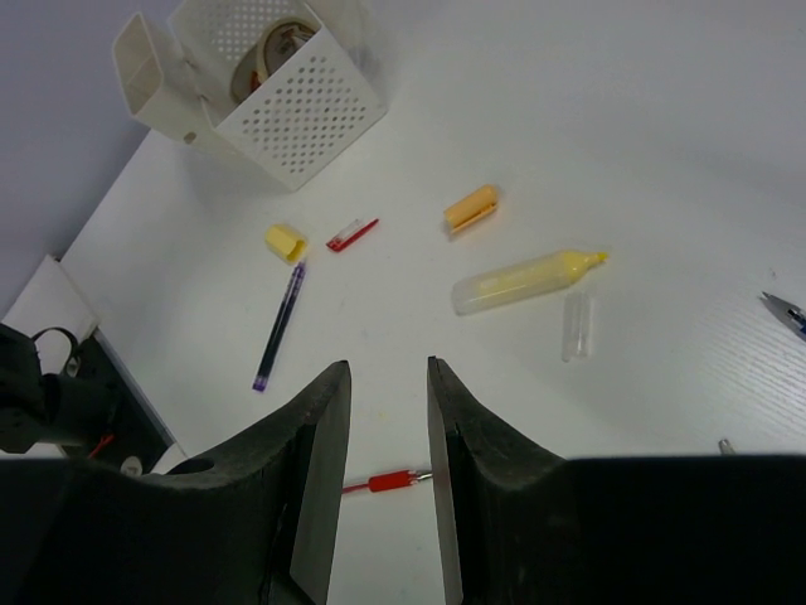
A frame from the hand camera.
**How wide does the pale yellowish tube at pixel 556,271 measure?**
~2.3cm

**How far away from the viewer does the pale yellowish tube at pixel 556,271 sit?**
~32.0cm

**how long the pale yellowish tube at pixel 556,271 is?**
~10.6cm

